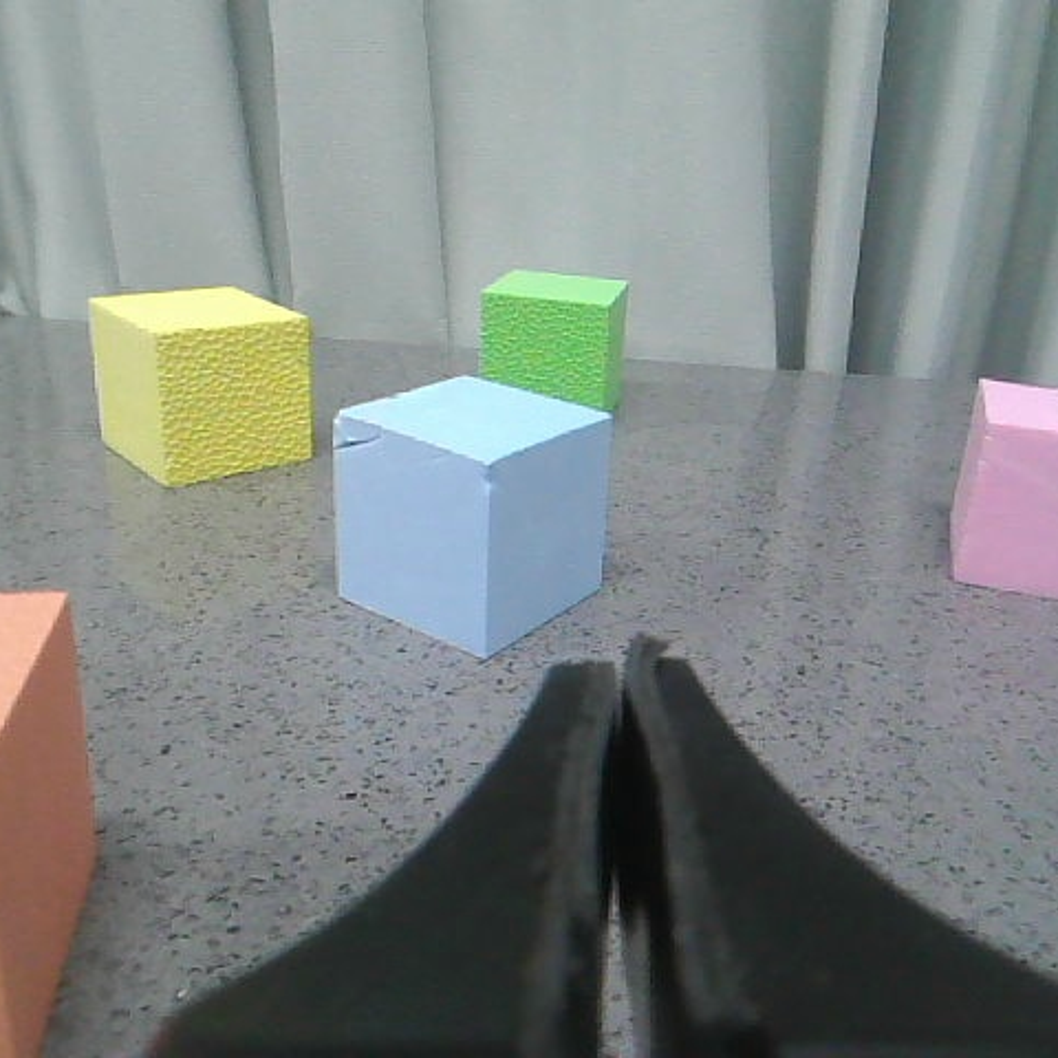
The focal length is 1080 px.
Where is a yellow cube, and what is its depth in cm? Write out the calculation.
Pixel: (201, 369)
Opposite edges: (98, 393), (309, 377)
Size in pixels = sqrt((309 - 98)**2 + (393 - 377)**2) = 212 px
True size ~ 8.3 cm
Distance from the camera = focal length * true size / size in pixels = 1080 * 8.3 / 212 = 42.3 cm
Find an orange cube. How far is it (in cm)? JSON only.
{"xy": [1, 772], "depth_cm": 16.3}
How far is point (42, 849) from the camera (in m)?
0.18
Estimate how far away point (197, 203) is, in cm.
60.1
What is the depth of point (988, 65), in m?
0.60
